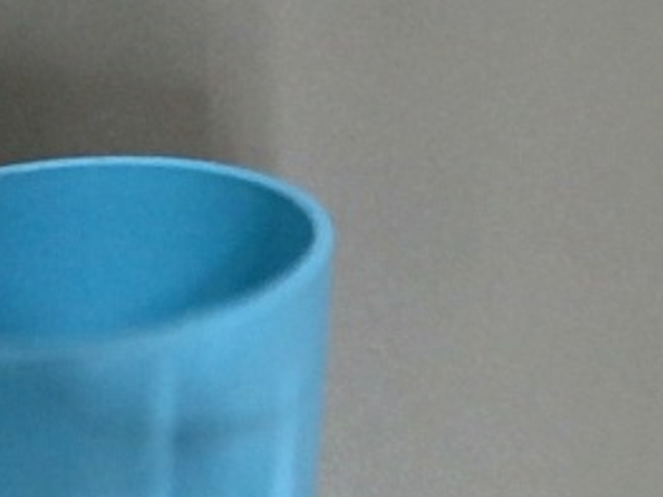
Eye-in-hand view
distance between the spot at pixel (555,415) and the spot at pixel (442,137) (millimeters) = 69
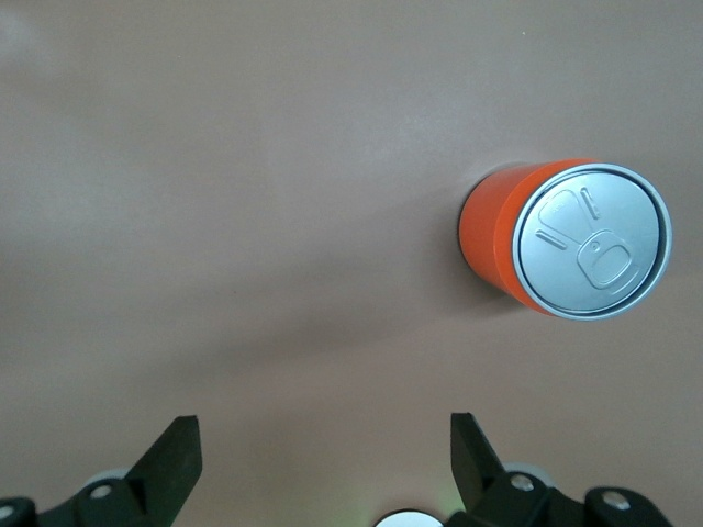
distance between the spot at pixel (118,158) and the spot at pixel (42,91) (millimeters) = 139
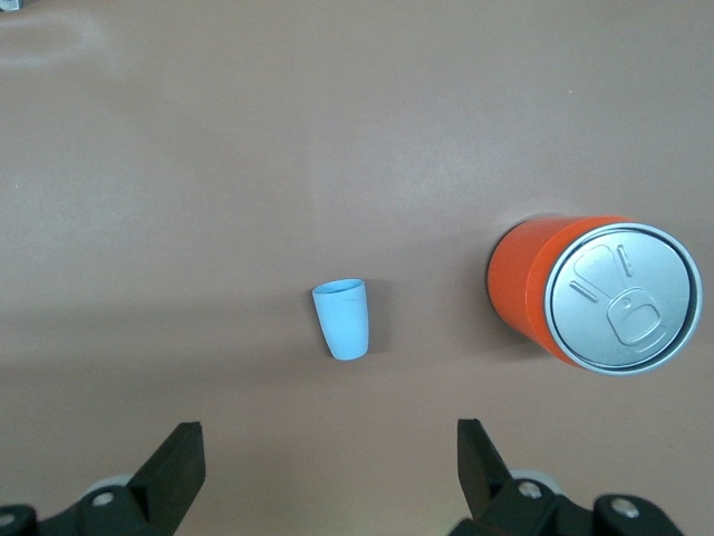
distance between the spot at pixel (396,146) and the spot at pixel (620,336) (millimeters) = 384
